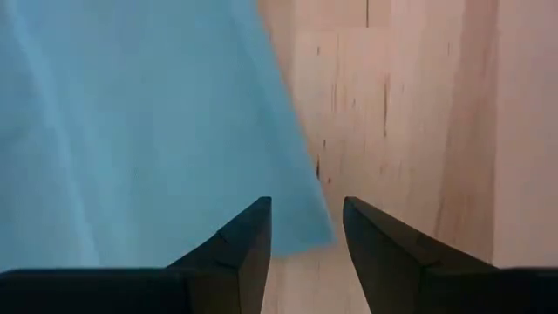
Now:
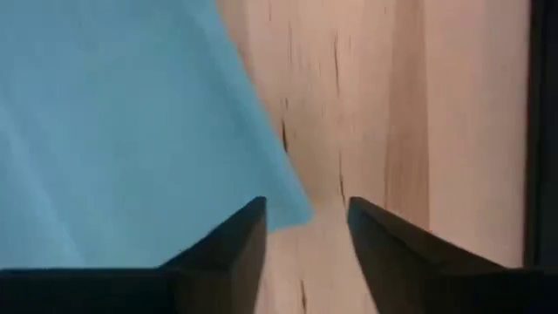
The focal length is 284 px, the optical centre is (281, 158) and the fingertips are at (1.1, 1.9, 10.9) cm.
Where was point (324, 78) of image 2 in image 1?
[370, 121]
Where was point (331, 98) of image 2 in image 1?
[376, 140]
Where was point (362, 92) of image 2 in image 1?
[413, 139]
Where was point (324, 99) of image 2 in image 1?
[368, 141]
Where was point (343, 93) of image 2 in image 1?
[389, 137]
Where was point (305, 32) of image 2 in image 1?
[354, 73]
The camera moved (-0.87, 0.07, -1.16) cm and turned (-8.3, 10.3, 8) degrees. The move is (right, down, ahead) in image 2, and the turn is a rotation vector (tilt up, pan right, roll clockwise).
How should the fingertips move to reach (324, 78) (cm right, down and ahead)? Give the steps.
Same point in image 1: (370, 121)
Lens distortion: small
Corrected for the turn = (370, 121) rotated by (8.3, -10.3, -8) degrees = (310, 72)
Parallax in x = 310 - 324 = -14 px
Pixels from centre = 310 - 281 = 29 px
Depth = (focal length · move right - pixels from centre · move ahead) / parallax = (284 · (-0.87) - 29 · (-1.16)) / (-14) = (-247.08 - (-33.64)) / (-14) = -213.44 / (-14) = 15.2 cm
Right of the camera = (x - centre x) · depth / focal length = (324 - 281) · 15.2 / 284 = 2.3 cm
Down from the camera = (y - centre y) · depth / focal length = (78 - 158) · 15.2 / 284 = -4.3 cm
Offset = (right, down, depth) - fingertips = (2.3, -4.3, 15.2) - (1.1, 1.9, 10.9) = (1.2, -6.2, 4.3) cm
If I closed now, would that point be between the fingertips? no
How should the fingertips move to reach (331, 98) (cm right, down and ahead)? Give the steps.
Same point in image 1: (376, 140)
Lens distortion: small
Corrected for the turn = (376, 140) rotated by (8.3, -10.3, -8) degrees = (317, 90)
Parallax in x = 317 - 331 = -14 px
Pixels from centre = 317 - 281 = 36 px
Depth = (focal length · move right - pixels from centre · move ahead) / parallax = (284 · (-0.87) - 36 · (-1.16)) / (-14) = (-247.08 - (-41.76)) / (-14) = -205.32 / (-14) = 14.7 cm
Right of the camera = (x - centre x) · depth / focal length = (331 - 281) · 14.7 / 284 = 2.6 cm
Down from the camera = (y - centre y) · depth / focal length = (98 - 158) · 14.7 / 284 = -3.1 cm
Offset = (right, down, depth) - fingertips = (2.6, -3.1, 14.7) - (1.1, 1.9, 10.9) = (1.5, -5.0, 3.8) cm
If I closed now, would that point be between the fingertips? no
